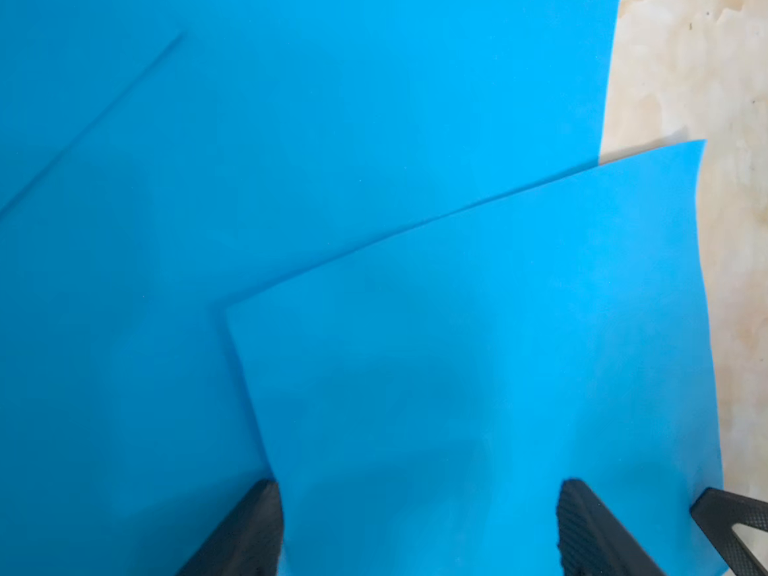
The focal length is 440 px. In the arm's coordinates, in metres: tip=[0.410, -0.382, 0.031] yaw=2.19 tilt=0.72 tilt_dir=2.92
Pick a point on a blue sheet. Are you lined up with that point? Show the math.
Blue sheet: pixel (483, 360)
Where the gripper would land if lowered vertically: (380, 469)
Offset right in the image ≈ 0.033 m
Offset up in the image ≈ 0.022 m
Image right, in the arm's axes = (cos(yaw), sin(yaw)) = (cos(2.19), sin(2.19)) = (-0.580, 0.814)
Image up, in the arm's axes = (-sin(yaw), cos(yaw)) = (-0.814, -0.580)
Move = offset right × image right + offset up × image up = 0.033 × (-0.580, 0.814) + 0.022 × (-0.814, -0.580) = (-0.037, 0.014) m
Target = tip + move = (0.410, -0.382) + (-0.037, 0.014) = (0.373, -0.368) m
Length of the move = √((-0.037)² + 0.014²) = 0.040 m
Lined up (within 0.02 m)? 0.040 ≥ 0.02, so no
